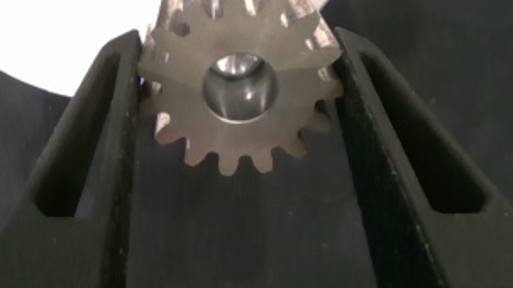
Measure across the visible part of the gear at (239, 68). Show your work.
Actual span ≈ 3.9 cm
Opposite edges: (146, 43), (337, 95)
Span in the image = √((337 - 146)² + (95 - 43)²) = 198 px
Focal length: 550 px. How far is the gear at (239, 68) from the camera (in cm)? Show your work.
Depth = focal length · actual span / span in the image = 550 · 3.9 / 198 = 10.8 cm
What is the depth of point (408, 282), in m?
0.076
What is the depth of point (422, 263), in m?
0.072
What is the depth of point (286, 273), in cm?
19.3
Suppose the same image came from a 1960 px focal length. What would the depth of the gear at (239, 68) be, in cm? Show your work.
Depth = focal length · actual span / span in the image = 1960 · 3.9 / 198 = 38.6 cm
